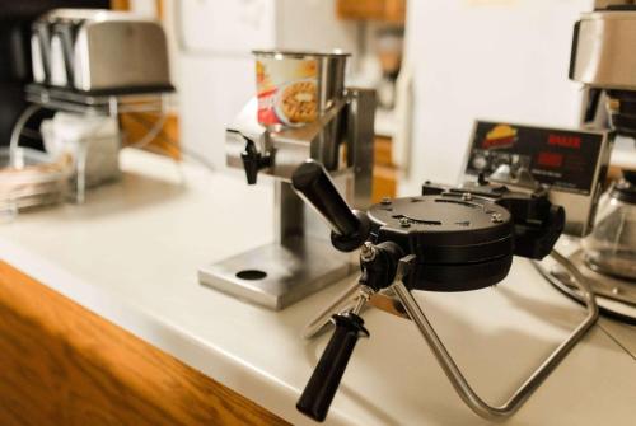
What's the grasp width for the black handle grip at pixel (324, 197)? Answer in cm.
3.3 cm
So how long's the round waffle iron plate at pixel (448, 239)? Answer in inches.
7.5 in
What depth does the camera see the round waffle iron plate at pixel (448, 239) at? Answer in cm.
120.5 cm
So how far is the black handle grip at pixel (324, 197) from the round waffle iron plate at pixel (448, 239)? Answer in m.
0.173 m
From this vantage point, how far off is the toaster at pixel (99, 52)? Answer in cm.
208.8 cm
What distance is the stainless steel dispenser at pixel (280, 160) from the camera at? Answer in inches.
59.6 in
